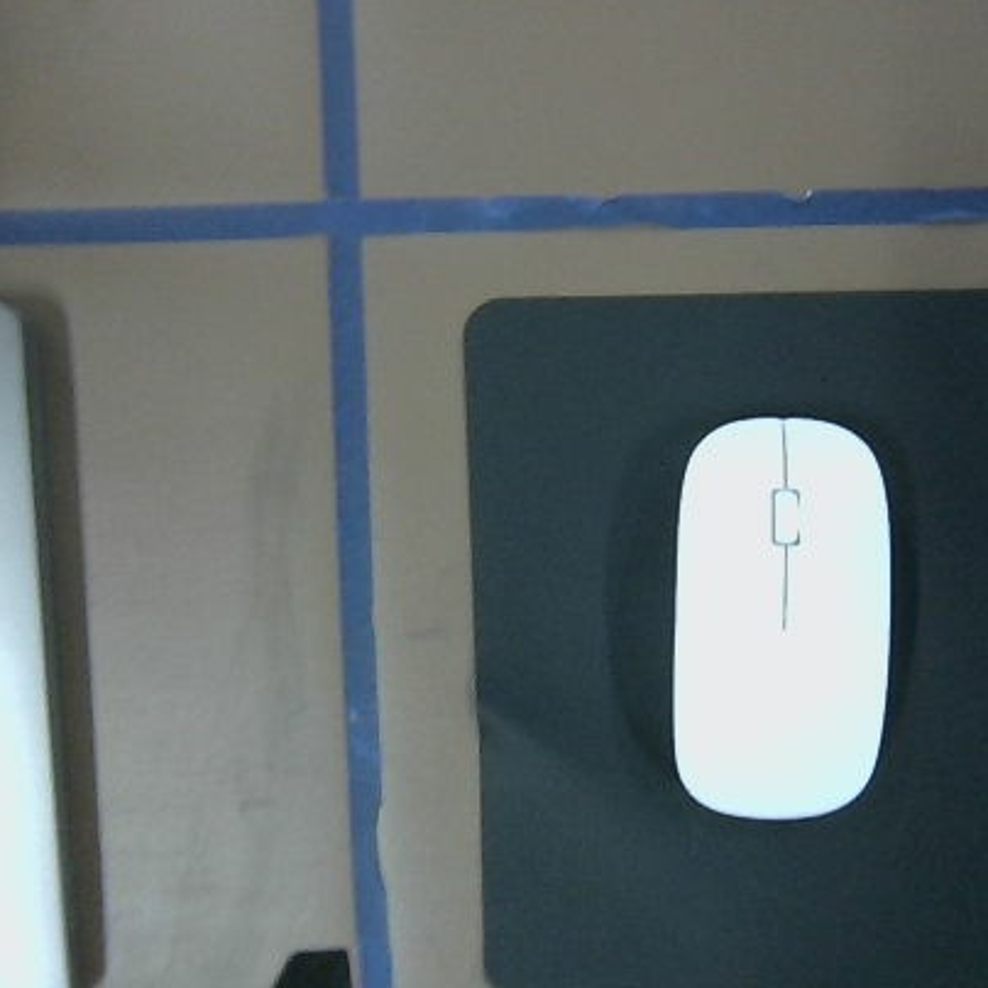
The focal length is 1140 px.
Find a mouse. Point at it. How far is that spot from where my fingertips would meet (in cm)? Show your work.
Where the fingertips would meet: at (690, 967), depth ≈ 16.0 cm
Mouse: at (783, 507), depth ≈ 30.6 cm
Forward = object depth − fingertip depth = 30.6 − 16.0 = 14.6 cm
Right of the fingertips ≈ 3.6 cm
Down from the fingertips ≈ -7.1 cm
Distance = √(forward² + right² + down²) = √(14.6² + 3.6² + (-7.1)²) = 16.6 cm
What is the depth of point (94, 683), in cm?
33.3
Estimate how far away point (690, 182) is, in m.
0.317
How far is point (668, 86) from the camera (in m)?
0.315
